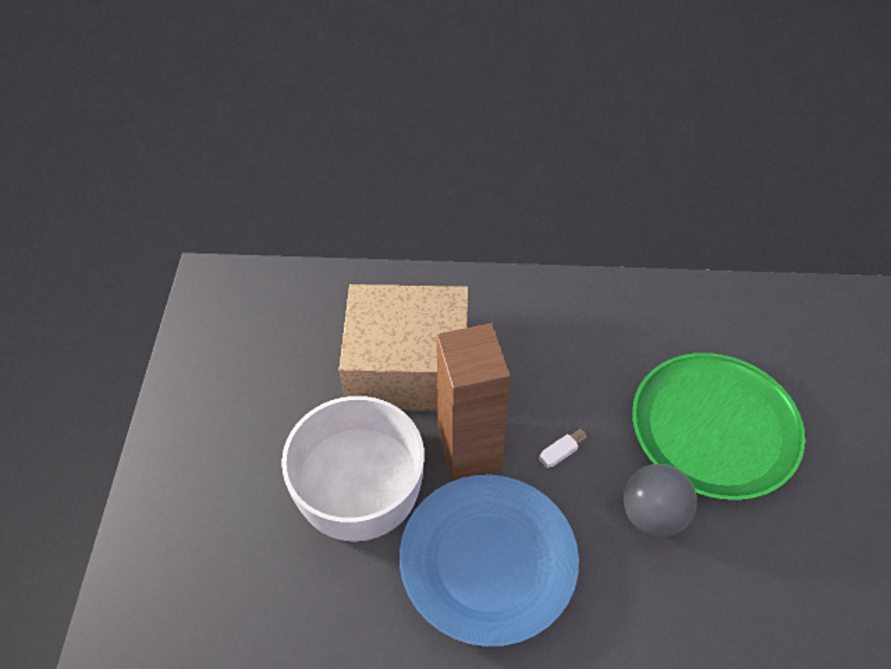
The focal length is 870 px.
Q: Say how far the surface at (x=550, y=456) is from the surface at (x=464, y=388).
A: About 179 mm.
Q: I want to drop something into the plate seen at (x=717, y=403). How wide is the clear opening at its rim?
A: About 166 mm.
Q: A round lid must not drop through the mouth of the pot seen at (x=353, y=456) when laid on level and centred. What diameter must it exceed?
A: About 125 mm.
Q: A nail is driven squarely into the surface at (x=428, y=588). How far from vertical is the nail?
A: About 25°.
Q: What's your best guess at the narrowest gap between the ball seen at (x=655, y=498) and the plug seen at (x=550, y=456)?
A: About 67 mm.
